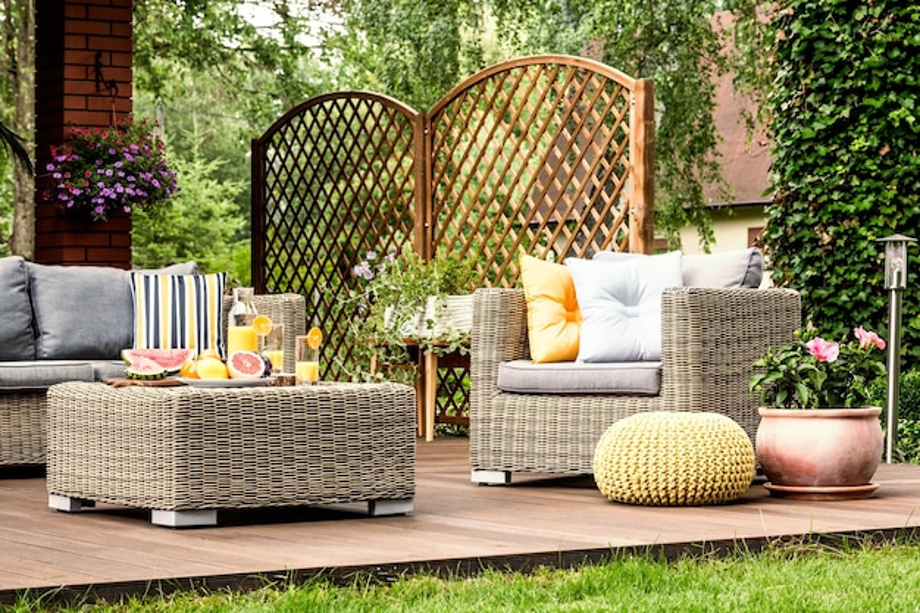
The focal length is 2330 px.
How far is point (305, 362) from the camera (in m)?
6.072
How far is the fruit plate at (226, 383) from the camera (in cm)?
589.9
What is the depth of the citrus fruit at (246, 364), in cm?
599.7
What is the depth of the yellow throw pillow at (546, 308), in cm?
756.7
